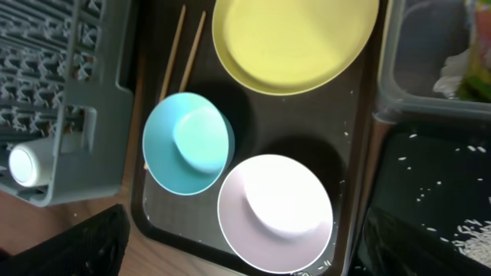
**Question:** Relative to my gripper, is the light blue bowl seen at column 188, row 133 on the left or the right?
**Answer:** left

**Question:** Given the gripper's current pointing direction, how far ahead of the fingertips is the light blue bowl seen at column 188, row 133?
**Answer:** about 23.9 cm

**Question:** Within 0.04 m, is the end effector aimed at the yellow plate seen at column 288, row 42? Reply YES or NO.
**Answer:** NO

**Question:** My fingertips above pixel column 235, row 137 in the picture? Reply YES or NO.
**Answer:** NO

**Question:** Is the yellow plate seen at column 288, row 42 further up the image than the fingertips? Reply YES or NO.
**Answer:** YES

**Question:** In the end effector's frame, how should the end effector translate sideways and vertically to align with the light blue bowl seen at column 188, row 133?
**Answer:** 7.7 cm to the left, 6.5 cm down

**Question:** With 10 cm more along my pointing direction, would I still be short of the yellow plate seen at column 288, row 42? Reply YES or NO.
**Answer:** YES

